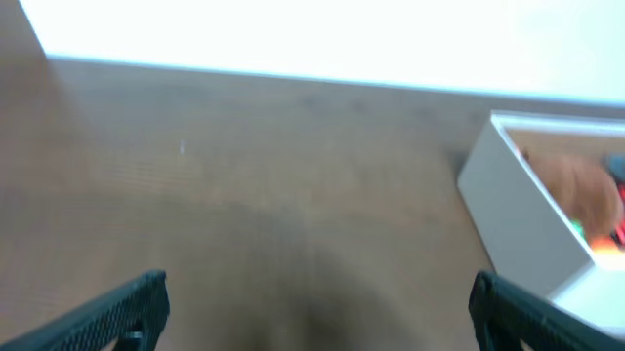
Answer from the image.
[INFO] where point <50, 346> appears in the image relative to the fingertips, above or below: below
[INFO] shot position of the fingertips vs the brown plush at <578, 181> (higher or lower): lower
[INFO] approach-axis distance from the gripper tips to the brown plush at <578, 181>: 19cm
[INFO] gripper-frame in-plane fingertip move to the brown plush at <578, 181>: 24cm to the right / 6cm down
